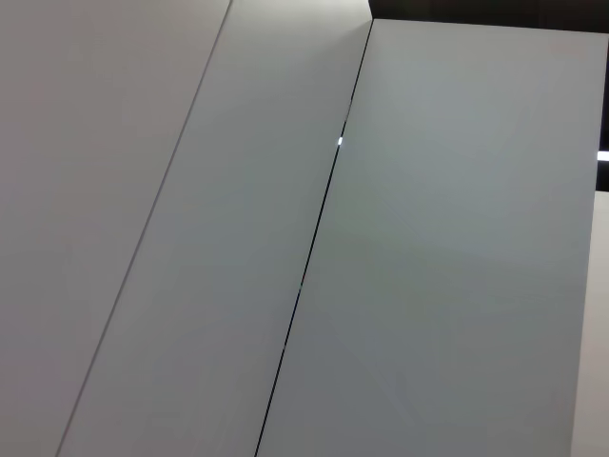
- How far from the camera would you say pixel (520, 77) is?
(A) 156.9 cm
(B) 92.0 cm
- B
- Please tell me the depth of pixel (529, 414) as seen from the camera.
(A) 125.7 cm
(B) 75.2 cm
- B
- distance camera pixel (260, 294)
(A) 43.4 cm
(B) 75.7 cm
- B
